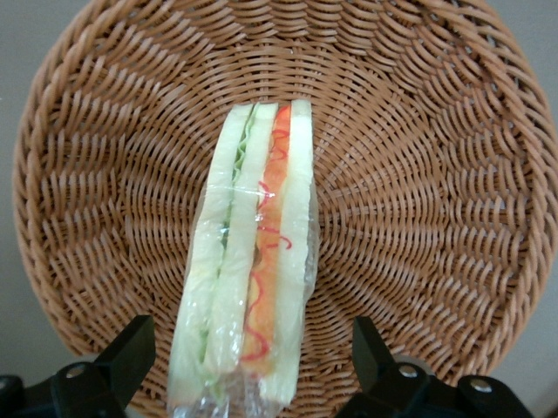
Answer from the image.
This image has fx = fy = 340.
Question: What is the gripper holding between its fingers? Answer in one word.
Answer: Nothing

Question: Which is the more faraway one, the spot at pixel (x=152, y=246) or the sandwich at (x=248, y=261)?
Answer: The spot at pixel (x=152, y=246)

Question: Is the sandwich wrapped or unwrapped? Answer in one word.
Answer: Wrapped

Question: From the sandwich at (x=248, y=261), how far is the spot at pixel (x=304, y=404)?
Answer: About 144 millimeters

Question: Give me the range from the camera to the spot at pixel (x=446, y=172).
Answer: About 215 millimeters

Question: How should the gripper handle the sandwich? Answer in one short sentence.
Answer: Grip it gently by its sides so the soft bread isn't crushed.

